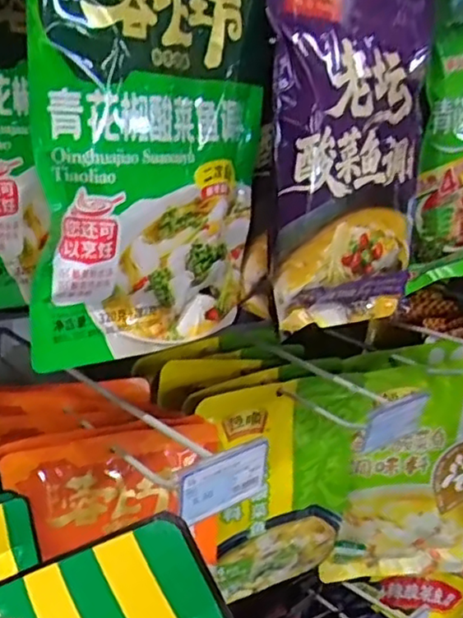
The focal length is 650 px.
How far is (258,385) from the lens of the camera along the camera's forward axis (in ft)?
2.28

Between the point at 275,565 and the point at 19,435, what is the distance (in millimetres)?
379

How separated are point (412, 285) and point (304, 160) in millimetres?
294

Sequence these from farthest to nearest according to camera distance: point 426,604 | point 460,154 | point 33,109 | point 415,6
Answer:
point 426,604, point 460,154, point 415,6, point 33,109

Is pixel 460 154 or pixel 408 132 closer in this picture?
pixel 408 132

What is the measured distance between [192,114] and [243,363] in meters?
0.37

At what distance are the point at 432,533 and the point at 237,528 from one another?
0.29 metres

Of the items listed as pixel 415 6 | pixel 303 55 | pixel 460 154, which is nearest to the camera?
pixel 303 55

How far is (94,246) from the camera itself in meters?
0.37

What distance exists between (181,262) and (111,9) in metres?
0.15

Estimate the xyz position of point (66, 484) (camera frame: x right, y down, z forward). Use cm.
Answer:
(-13.3, 14.1, 50.2)

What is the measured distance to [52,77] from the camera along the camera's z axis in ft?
1.11

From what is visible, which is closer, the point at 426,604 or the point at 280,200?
the point at 280,200

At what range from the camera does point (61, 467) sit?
50.0 centimetres

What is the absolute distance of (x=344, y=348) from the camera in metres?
0.86

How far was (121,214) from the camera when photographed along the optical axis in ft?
1.24

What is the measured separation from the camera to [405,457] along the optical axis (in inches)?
30.38

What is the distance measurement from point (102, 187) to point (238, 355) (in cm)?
41.3

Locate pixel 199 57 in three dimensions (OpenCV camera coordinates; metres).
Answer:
(-0.020, -0.149, 0.410)

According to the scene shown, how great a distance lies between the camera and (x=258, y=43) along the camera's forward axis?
44.3cm

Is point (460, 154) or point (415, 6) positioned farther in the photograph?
point (460, 154)

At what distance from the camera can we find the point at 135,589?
0.699 feet

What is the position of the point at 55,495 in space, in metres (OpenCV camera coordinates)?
(-0.141, 0.150, 0.499)
